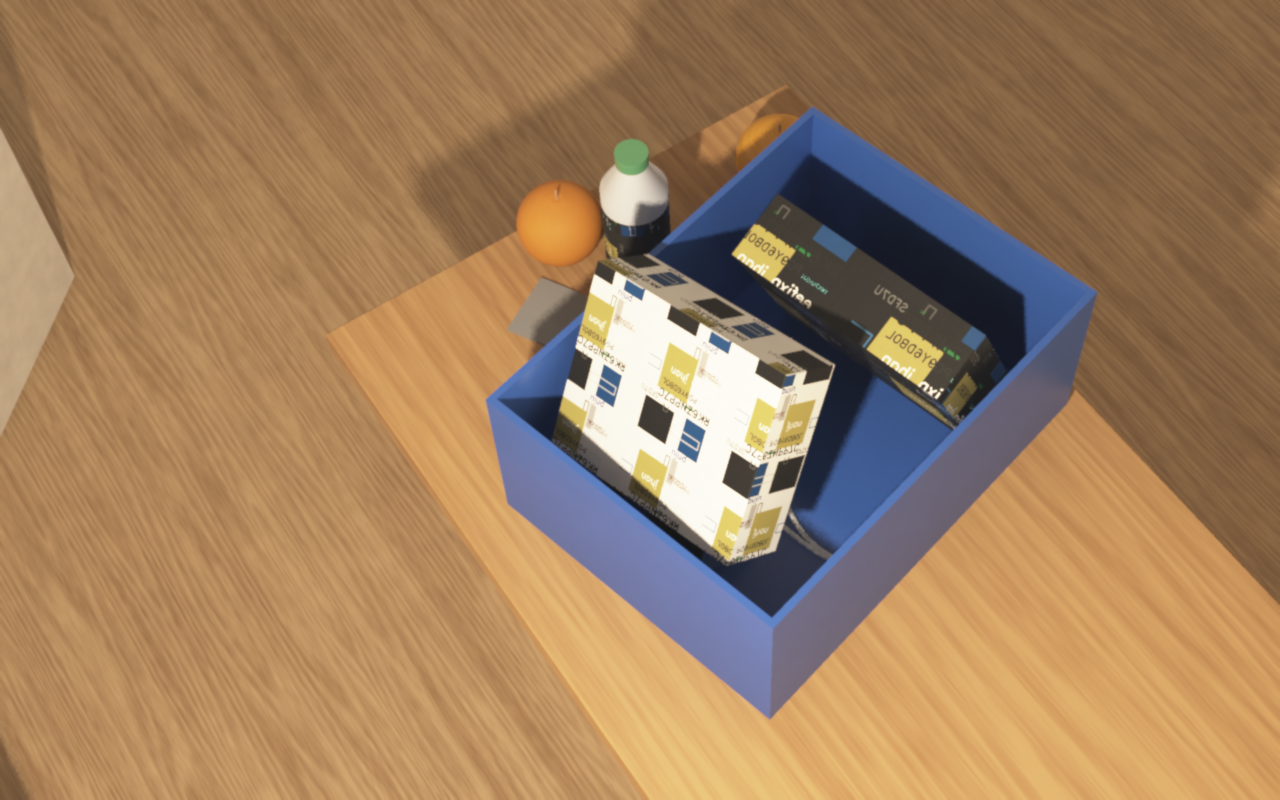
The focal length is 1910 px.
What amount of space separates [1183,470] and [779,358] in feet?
3.818

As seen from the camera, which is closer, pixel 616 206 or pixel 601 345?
pixel 601 345

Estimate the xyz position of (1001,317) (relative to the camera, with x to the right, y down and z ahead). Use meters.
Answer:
(0.313, -0.071, 1.657)

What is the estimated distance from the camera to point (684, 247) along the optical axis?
1.614m

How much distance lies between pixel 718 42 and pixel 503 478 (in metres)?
1.380

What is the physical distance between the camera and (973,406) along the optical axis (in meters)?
1.587

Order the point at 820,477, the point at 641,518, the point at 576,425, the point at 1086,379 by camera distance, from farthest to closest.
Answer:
the point at 1086,379, the point at 820,477, the point at 576,425, the point at 641,518

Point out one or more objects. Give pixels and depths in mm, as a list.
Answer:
- box [690, 406]: 1464 mm
- tile [547, 312]: 1760 mm

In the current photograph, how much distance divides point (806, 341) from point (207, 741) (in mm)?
981

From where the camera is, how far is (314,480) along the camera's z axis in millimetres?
2469

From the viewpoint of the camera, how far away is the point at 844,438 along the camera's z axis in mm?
1674

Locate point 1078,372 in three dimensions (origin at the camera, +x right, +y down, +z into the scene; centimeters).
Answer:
(57.4, -3.6, 250.5)

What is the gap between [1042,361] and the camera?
1538 millimetres

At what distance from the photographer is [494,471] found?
1.676 meters

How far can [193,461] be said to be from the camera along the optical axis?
2493 millimetres

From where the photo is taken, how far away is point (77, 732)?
229.7 centimetres

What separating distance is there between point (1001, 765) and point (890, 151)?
1366 mm

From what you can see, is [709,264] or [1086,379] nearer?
[709,264]
